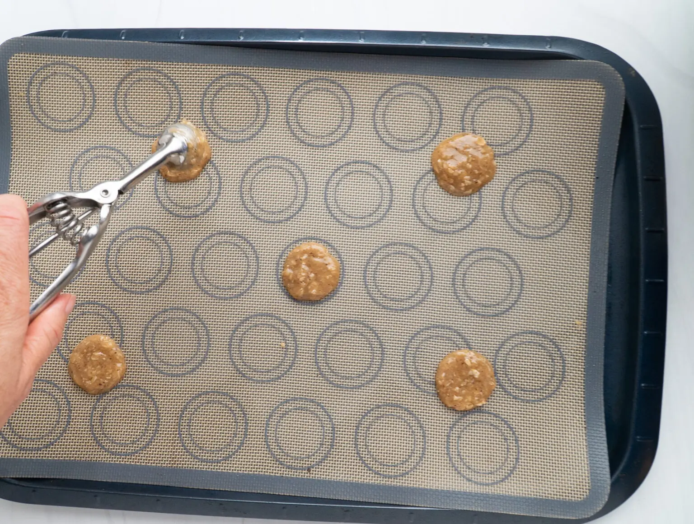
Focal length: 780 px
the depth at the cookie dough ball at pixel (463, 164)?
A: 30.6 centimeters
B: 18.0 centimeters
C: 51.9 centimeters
C
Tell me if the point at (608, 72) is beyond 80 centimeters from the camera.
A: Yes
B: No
B
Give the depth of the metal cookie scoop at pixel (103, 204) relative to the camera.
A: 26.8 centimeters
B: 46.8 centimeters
B
